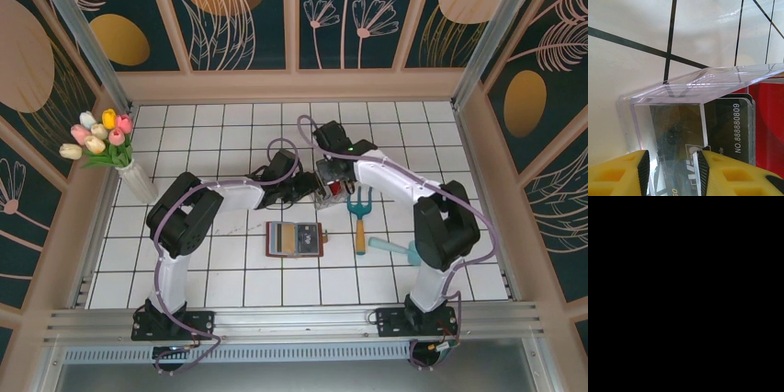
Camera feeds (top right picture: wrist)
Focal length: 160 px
Question: Sideways and up-down adjustment to point the claw at the dark numbered card near (733, 127)? Report lengths in m.
Answer: Right: 0.030 m and up: 0.024 m

Question: Tell me the distance from the camera to the dark numbered card near (733, 127). Report lengths in m.
Answer: About 0.081 m

